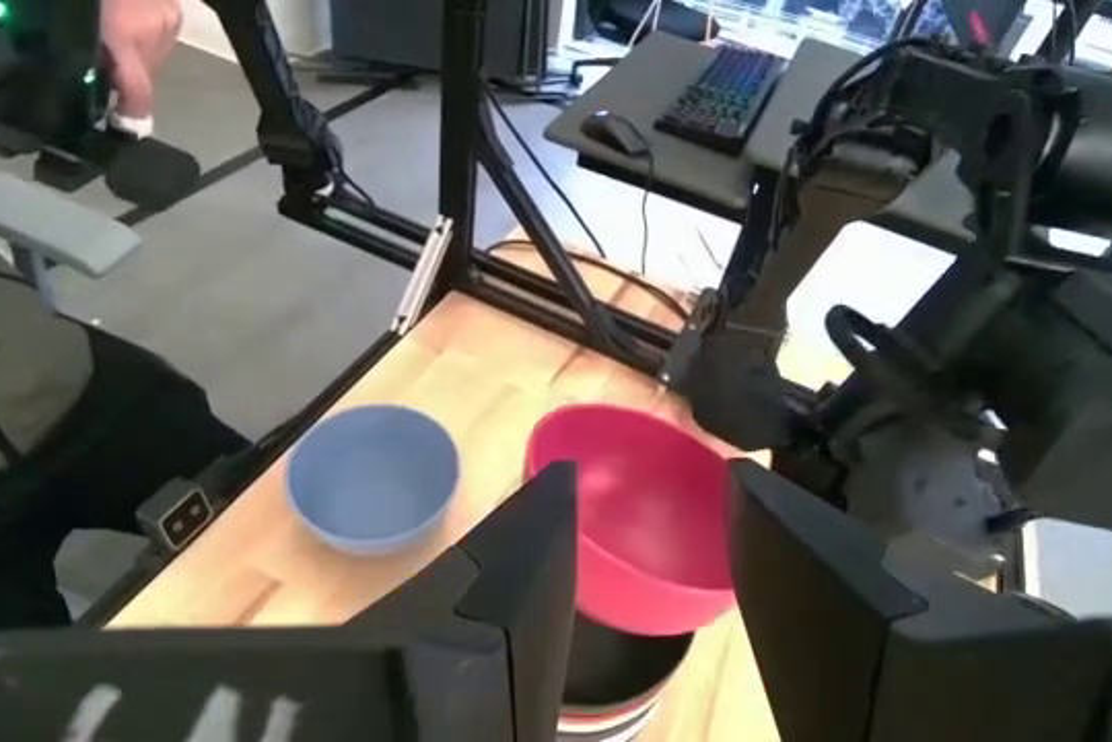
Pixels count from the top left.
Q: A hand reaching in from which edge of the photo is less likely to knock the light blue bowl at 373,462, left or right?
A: right
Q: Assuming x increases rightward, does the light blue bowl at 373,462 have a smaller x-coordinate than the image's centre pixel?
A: yes
